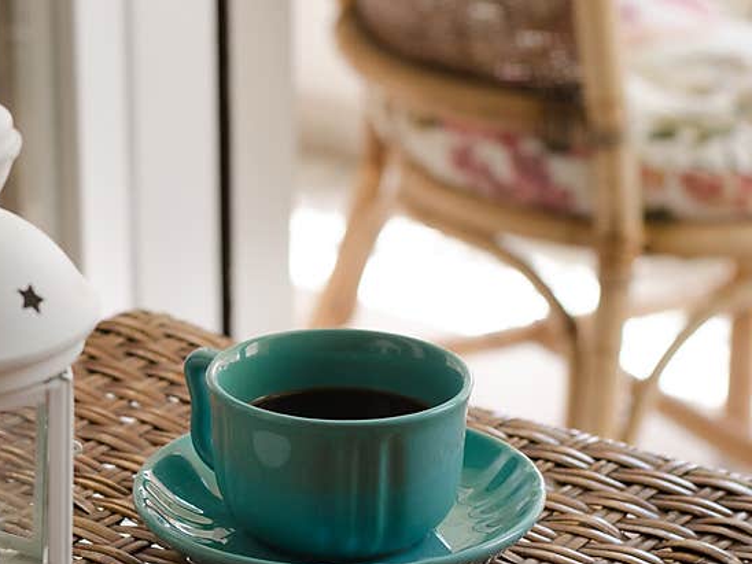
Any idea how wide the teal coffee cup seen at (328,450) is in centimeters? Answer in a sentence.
Width-wise, the teal coffee cup seen at (328,450) comes in at 9.3 cm.

